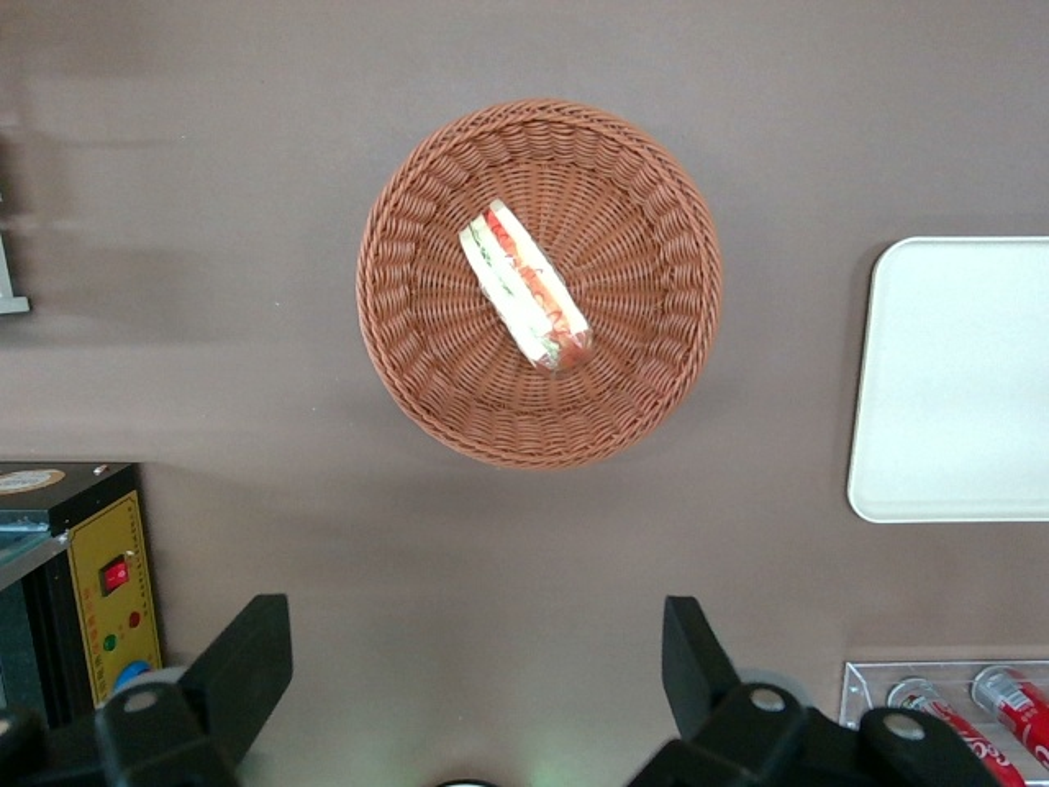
Between the basket at (410,353) and the sandwich, which is wider in real life?
Answer: basket
How must the sandwich at (525,286) translate in the camera frame (left/right, up/down, forward/back) to arrive where the tray at (959,377) is? Answer in cm. Count right and down and forward as positive.
Answer: 40, 6, 12
Compared to the basket at (410,353), is the tray at (959,377) more to the left or to the right in this photo?
Answer: right
